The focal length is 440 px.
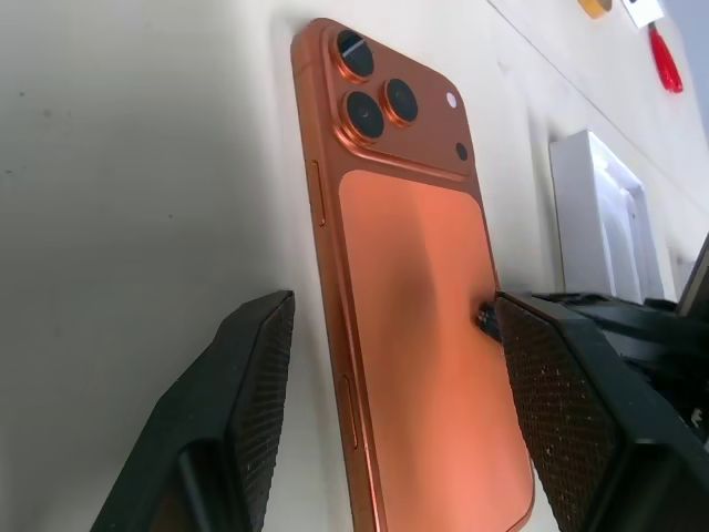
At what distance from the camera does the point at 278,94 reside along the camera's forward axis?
0.121 m

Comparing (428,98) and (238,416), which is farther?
(428,98)

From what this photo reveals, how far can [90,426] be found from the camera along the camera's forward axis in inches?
2.99

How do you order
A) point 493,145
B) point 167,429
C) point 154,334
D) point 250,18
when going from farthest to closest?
point 493,145 > point 250,18 > point 154,334 > point 167,429

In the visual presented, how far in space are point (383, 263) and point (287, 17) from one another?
7.9 centimetres

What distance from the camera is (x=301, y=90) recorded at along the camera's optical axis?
4.80 inches

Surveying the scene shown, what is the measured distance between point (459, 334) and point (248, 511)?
0.088 meters

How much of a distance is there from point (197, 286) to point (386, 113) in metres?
0.078

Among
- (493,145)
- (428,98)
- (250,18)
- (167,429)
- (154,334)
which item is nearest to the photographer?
(167,429)

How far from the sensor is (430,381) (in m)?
0.123

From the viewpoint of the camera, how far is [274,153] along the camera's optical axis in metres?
0.116

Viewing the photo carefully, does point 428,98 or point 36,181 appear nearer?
point 36,181

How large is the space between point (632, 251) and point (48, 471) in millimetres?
322

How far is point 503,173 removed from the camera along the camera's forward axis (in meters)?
0.204

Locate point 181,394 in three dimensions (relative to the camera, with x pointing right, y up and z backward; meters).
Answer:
(-0.027, -0.019, -0.068)

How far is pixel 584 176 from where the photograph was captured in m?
0.227

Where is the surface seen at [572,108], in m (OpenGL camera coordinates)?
(0.142, 0.106, -0.283)

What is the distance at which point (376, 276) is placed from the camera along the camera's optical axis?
117mm

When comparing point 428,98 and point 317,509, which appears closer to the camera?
point 317,509

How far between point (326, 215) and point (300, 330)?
0.030 metres

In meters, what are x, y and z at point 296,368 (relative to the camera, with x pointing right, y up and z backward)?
(-0.014, -0.024, -0.106)

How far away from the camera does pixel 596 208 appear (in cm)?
21.9
